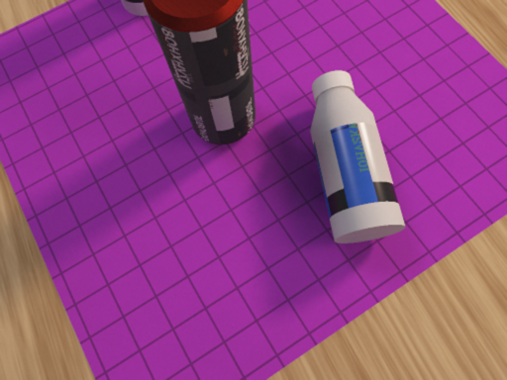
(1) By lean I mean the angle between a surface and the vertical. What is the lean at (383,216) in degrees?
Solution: about 77°
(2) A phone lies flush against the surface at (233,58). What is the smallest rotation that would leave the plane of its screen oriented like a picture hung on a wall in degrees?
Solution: about 0°
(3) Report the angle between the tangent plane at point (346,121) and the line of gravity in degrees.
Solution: about 83°
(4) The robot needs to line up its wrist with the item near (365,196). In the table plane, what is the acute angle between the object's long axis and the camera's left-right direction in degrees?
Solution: about 82°
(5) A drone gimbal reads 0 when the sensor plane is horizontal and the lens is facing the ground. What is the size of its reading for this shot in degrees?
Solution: about 19°
